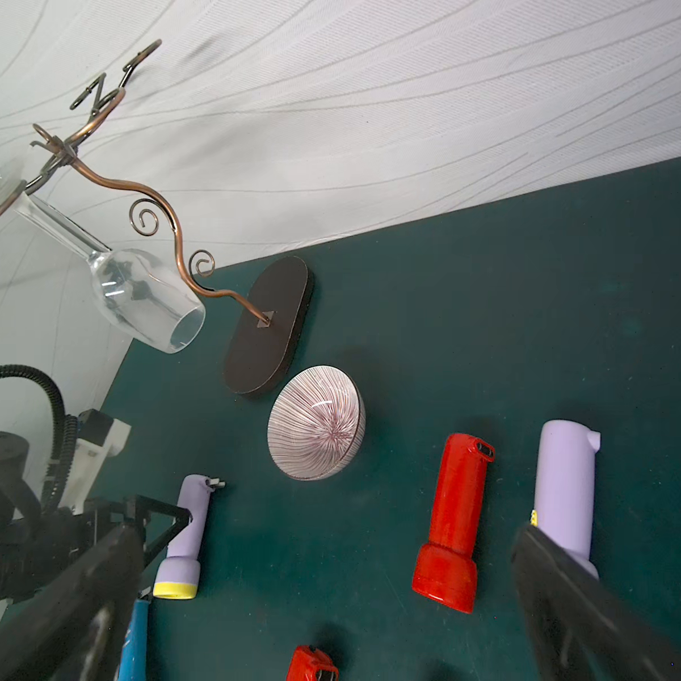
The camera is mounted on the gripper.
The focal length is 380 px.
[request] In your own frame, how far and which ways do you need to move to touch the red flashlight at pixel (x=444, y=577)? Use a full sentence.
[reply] Getting the fingertips onto the red flashlight at pixel (x=444, y=577) requires moving 3.6 inches right, 7.6 inches down and 4.6 inches forward.
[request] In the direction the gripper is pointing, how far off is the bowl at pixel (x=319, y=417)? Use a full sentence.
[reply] The approach depth from the fingertips to the bowl is about 11.4 inches.
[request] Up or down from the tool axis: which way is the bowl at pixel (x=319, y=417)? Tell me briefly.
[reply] It's down.
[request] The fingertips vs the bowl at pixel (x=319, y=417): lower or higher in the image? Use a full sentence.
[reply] The fingertips are lower in the image.
